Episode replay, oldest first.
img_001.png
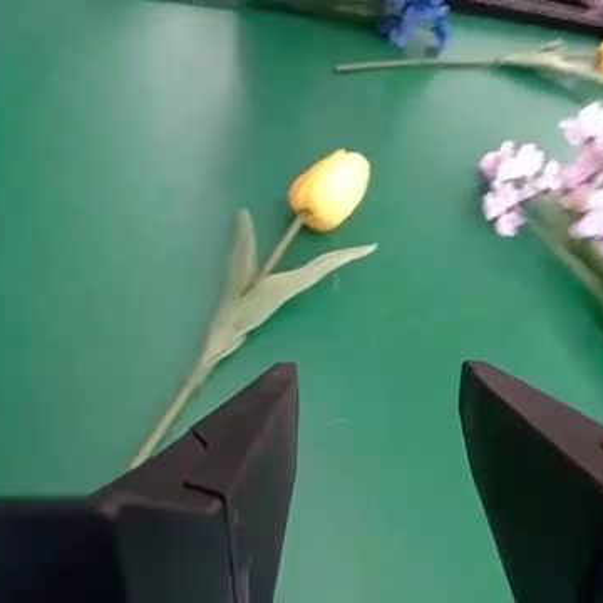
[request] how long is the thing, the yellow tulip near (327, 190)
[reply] 5.0 centimetres.
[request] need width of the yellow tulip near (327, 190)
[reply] 3.2 centimetres.
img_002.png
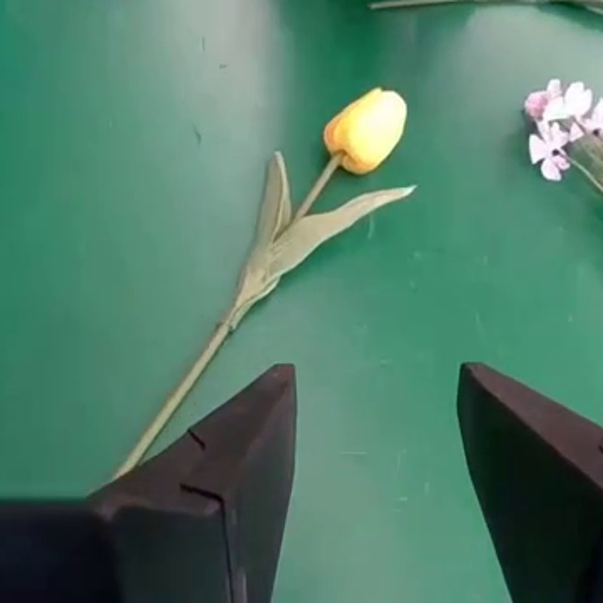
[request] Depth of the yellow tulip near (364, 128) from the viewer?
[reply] 27.0 centimetres.
